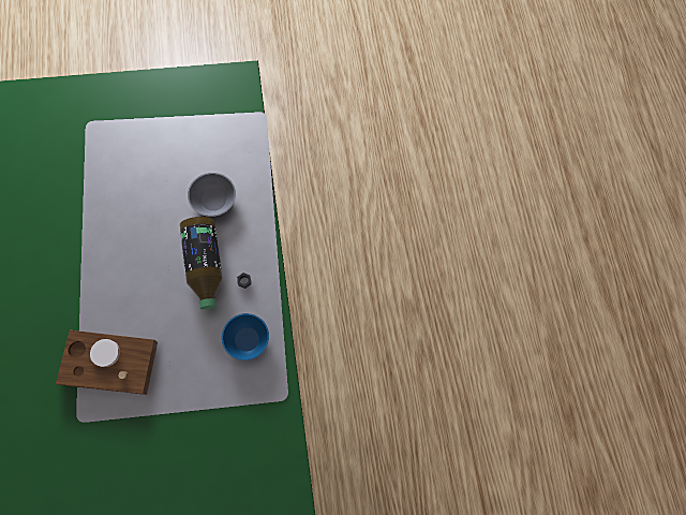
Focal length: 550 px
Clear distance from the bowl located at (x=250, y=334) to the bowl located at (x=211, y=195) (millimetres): 207 millimetres
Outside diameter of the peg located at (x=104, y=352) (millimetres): 49 millimetres
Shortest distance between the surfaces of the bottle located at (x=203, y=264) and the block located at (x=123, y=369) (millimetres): 99 millimetres
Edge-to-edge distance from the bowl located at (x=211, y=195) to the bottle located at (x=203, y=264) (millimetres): 11 millimetres
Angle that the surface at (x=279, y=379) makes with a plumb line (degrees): 90°
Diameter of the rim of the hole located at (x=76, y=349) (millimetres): 31 millimetres
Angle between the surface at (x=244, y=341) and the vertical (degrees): 90°
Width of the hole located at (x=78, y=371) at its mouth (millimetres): 18 millimetres
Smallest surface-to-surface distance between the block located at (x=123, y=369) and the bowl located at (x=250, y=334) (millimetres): 124 millimetres
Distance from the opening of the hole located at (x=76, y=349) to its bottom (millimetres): 8 millimetres
